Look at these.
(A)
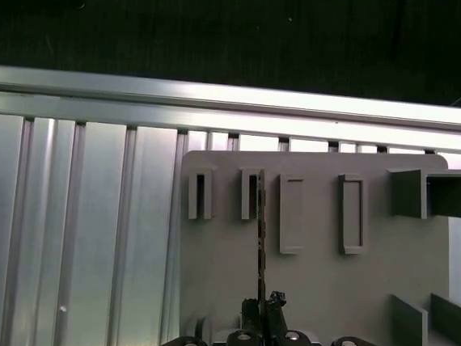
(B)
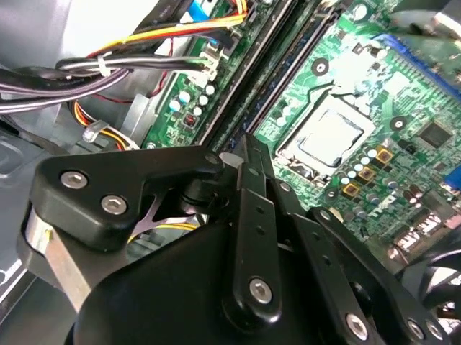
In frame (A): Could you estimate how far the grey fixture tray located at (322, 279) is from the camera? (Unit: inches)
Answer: about 9.4 in
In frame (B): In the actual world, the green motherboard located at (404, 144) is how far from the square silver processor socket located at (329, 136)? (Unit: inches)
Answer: about 2.4 in
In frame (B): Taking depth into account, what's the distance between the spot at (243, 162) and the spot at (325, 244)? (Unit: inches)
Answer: about 2.0 in
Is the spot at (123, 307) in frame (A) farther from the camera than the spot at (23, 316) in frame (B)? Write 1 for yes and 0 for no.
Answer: 1
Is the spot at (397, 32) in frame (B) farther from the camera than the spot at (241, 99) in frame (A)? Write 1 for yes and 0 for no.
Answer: 0
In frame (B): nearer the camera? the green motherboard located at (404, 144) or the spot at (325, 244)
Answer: the spot at (325, 244)
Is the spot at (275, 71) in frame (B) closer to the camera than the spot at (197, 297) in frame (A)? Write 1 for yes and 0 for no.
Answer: 1
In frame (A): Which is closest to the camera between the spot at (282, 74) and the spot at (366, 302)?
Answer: the spot at (366, 302)
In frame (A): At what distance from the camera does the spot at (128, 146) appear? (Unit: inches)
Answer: about 9.9 in
